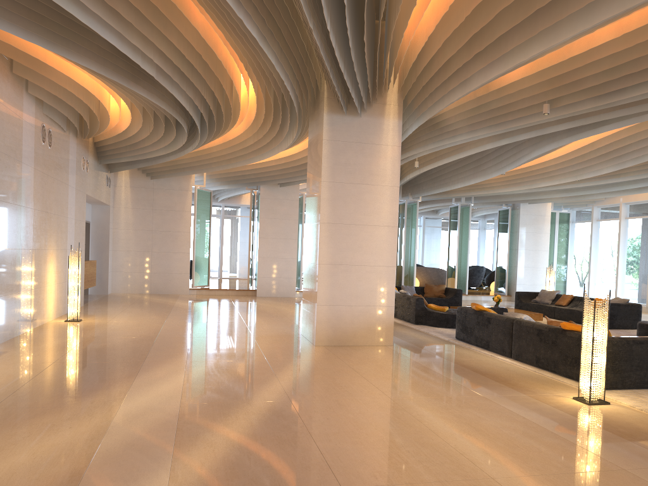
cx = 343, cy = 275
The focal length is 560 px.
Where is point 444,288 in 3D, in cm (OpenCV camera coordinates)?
(293, 37, 1626)

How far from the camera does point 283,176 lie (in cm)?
1628

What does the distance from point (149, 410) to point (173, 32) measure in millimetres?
4281

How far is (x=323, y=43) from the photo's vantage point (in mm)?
5915

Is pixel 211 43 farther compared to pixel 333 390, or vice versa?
pixel 211 43

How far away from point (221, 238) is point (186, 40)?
18265 millimetres

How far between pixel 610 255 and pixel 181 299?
46.6ft

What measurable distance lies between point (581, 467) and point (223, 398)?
3120mm

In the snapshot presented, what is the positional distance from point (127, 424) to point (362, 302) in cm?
479

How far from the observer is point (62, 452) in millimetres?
3748

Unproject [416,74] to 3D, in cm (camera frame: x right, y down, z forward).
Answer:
(99, -273, 764)

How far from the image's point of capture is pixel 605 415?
520 cm

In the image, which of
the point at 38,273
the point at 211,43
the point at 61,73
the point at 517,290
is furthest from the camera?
the point at 517,290

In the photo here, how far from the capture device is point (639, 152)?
36.3ft

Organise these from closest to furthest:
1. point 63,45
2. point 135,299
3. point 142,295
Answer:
point 63,45, point 135,299, point 142,295

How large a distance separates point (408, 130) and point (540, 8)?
4392 mm

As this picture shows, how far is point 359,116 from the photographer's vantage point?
8.56 meters

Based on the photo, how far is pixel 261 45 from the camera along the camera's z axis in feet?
18.9

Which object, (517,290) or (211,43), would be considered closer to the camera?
(211,43)

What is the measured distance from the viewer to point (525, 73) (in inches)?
301

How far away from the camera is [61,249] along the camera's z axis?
35.8 feet

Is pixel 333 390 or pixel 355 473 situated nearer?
pixel 355 473

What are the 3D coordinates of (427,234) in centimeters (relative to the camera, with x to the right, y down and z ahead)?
(410, -200, 2737)
